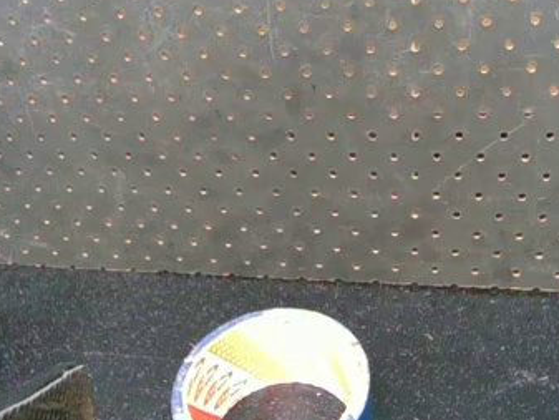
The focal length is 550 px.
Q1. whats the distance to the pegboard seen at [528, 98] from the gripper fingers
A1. 0.256 metres.

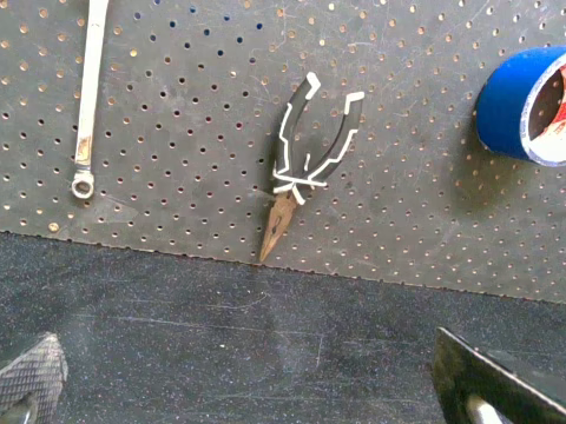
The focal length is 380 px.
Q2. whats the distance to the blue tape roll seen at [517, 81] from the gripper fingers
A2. 0.338 metres.

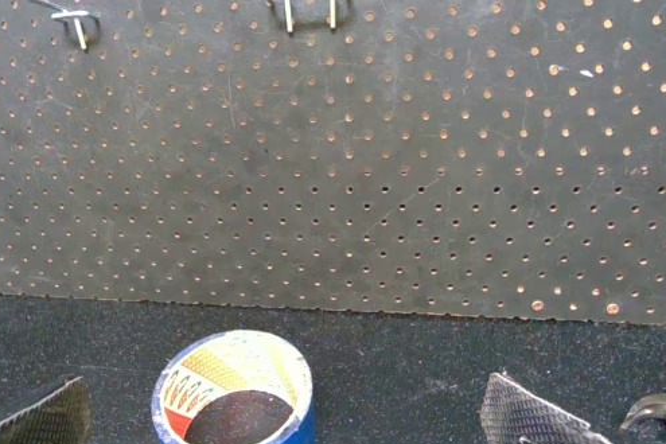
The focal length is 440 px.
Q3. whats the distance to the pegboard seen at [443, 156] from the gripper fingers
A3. 0.256 metres.

